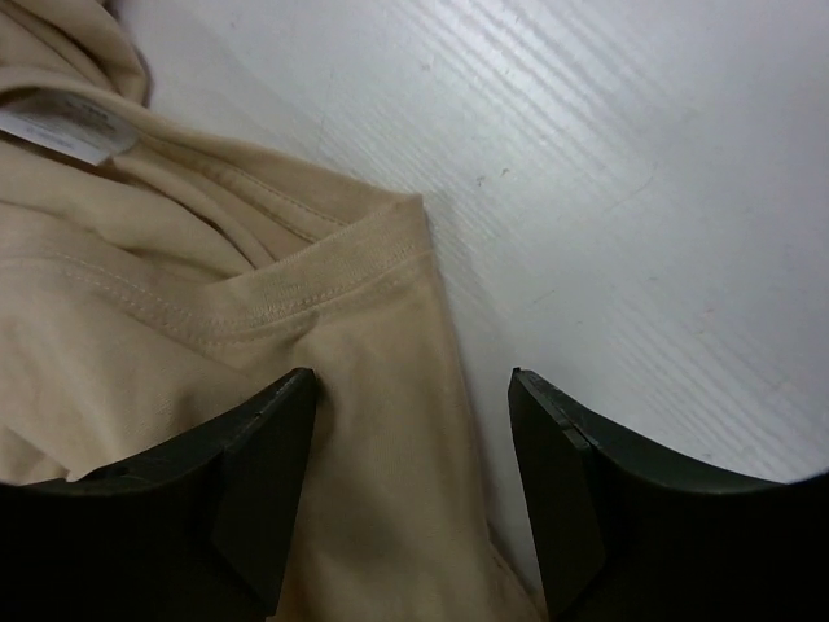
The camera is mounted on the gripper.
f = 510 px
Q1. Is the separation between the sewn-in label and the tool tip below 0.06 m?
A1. no

